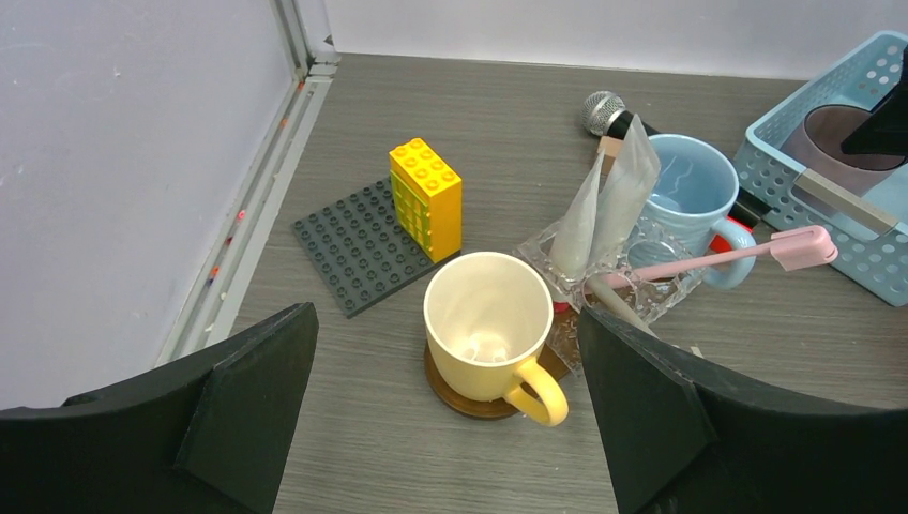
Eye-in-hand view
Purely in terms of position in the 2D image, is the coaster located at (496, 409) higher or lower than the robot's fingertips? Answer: lower
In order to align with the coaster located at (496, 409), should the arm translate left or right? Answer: right
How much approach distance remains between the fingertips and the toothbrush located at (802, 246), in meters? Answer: 0.088 m
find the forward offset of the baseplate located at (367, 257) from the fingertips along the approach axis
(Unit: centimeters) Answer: 21.0 cm
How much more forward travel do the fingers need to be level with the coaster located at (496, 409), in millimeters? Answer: 56 mm
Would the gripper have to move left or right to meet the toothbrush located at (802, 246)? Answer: right
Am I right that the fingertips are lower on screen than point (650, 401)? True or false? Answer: false
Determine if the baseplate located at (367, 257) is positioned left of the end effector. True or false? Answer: true
